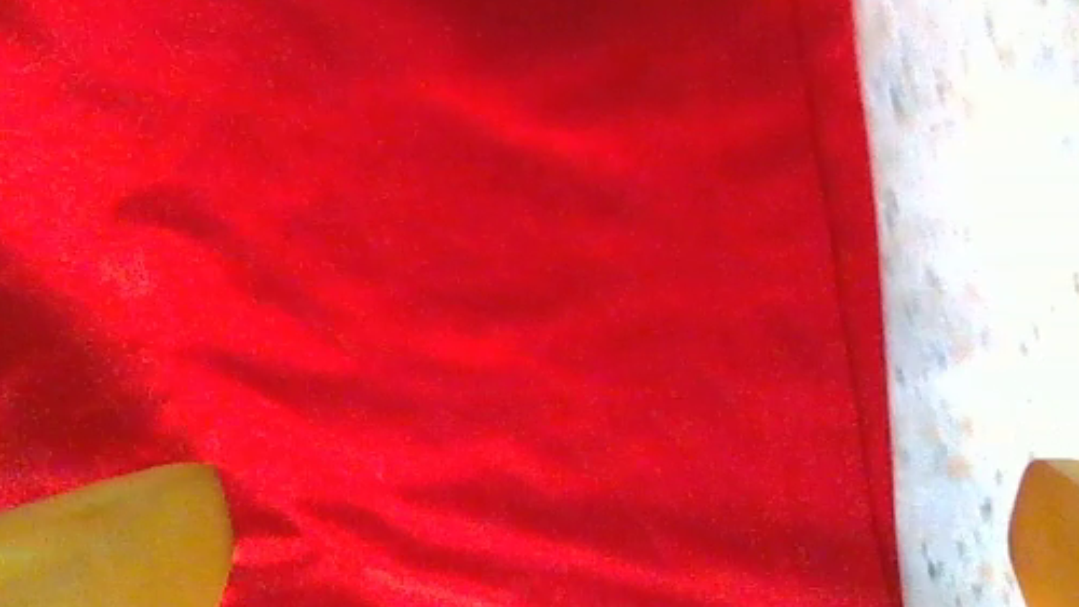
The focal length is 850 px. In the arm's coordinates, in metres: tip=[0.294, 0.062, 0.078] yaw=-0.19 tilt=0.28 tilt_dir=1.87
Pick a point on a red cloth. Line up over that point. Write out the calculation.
Red cloth: at (389, 145)
Where the gripper would land: (663, 304)
Gap right in the image ≈ -0.050 m
Gap up in the image ≈ 0.029 m
Image right, in the arm's axes = (cos(yaw), sin(yaw)) = (cos(-0.19), sin(-0.19)) = (0.982, -0.189)
Image up, in the arm's axes = (-sin(yaw), cos(yaw)) = (0.189, 0.982)
Move = gap right × image right + gap up × image up = -0.050 × (0.982, -0.189) + 0.029 × (0.189, 0.982) = (-0.044, 0.038) m
Target = tip + move = (0.294, 0.062) + (-0.044, 0.038) = (0.250, 0.100) m
Distance to move = √((-0.044)² + 0.038²) = 0.058 m
Lined up already (within 0.02 m)? 0.058 ≥ 0.02, so no
